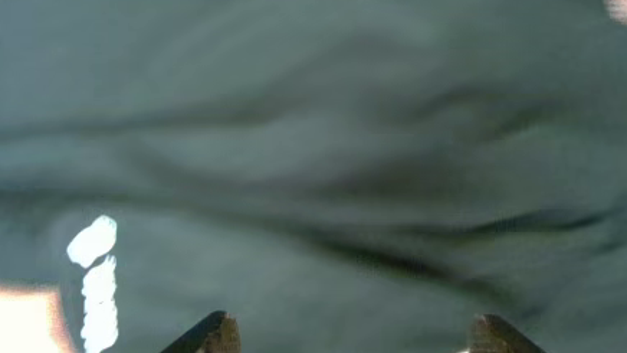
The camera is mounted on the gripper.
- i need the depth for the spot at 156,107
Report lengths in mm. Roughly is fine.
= 307
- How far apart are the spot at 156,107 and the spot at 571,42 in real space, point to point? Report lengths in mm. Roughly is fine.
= 250
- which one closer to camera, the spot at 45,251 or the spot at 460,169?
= spot at 460,169
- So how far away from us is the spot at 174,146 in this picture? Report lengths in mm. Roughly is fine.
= 308
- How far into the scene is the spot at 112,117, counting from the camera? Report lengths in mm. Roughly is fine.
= 317
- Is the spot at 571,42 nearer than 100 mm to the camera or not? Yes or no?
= no
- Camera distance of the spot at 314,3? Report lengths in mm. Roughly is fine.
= 269
